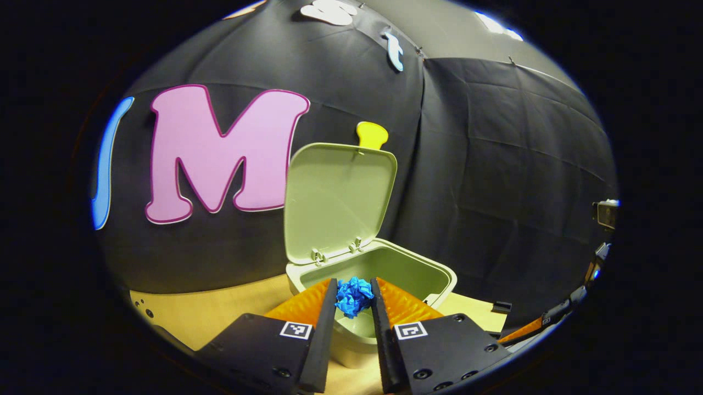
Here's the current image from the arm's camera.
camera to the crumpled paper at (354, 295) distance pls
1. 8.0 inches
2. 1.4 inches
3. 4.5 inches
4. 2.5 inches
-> 3
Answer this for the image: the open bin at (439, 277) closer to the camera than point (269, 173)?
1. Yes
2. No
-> 1
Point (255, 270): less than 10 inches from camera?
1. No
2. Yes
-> 1
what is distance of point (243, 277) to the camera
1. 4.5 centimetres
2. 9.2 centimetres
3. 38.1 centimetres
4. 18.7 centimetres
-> 3
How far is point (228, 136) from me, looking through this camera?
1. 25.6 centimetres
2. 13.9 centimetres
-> 1
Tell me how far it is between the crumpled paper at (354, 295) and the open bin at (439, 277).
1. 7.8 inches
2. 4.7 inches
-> 1
